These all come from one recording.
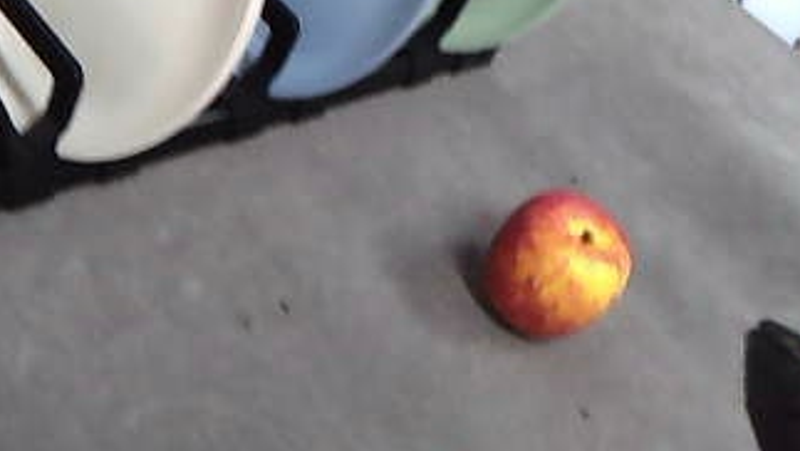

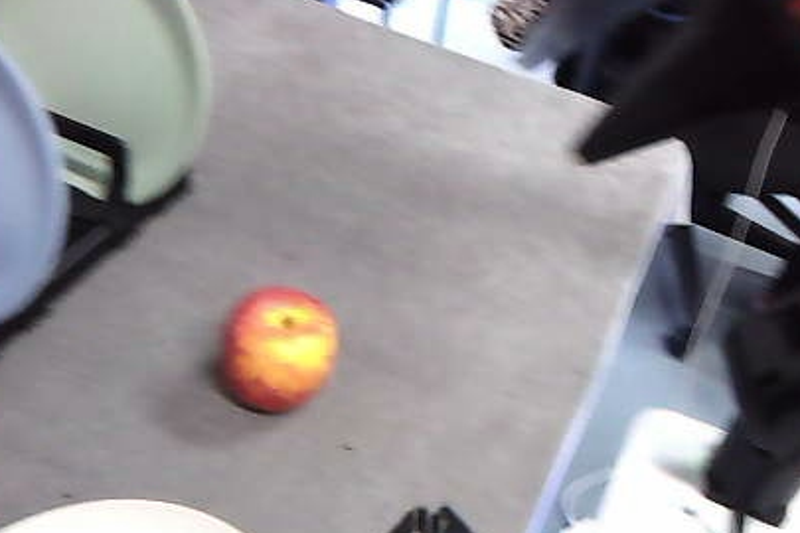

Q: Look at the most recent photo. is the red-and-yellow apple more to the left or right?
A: Left.
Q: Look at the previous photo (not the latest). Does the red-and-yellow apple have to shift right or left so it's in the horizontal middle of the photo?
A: Left.
